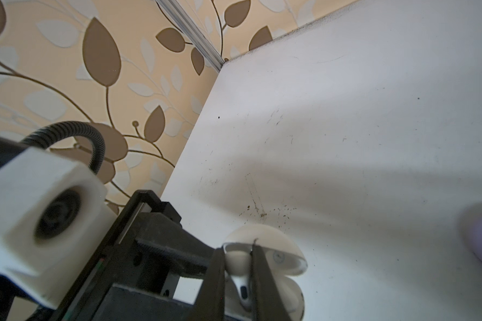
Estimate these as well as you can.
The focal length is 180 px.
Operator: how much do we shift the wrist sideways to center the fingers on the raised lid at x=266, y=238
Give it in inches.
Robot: 0.7 inches to the right.
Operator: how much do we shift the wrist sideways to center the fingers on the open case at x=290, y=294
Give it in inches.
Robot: 1.1 inches to the right.
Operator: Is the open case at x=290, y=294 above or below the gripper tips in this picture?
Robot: Below.
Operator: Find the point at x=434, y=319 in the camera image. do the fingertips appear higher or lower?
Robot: Higher.
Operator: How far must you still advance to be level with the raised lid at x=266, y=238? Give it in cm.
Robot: 0.8 centimeters.
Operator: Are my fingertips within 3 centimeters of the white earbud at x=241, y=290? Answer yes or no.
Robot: Yes.
